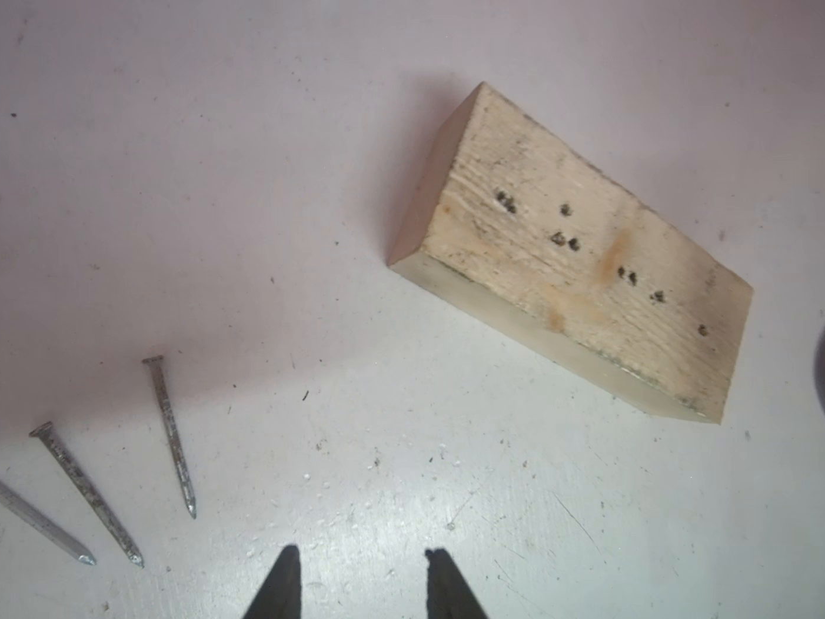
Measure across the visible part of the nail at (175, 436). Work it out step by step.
Real span: about 6.4 cm
Endpoints: (152, 357), (196, 507)
Apparent span = sqrt((196 - 152)^2 + (507 - 357)^2) = 156 px
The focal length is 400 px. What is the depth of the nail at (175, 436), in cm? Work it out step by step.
Depth = focal length * real span / apparent span = 400 * 6.4 / 156 = 16.4 cm
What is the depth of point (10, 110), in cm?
15.5
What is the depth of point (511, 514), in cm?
22.3
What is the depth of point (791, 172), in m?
0.304
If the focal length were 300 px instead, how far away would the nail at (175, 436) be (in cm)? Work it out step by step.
Depth = focal length * real span / apparent span = 300 * 6.4 / 156 = 12.3 cm
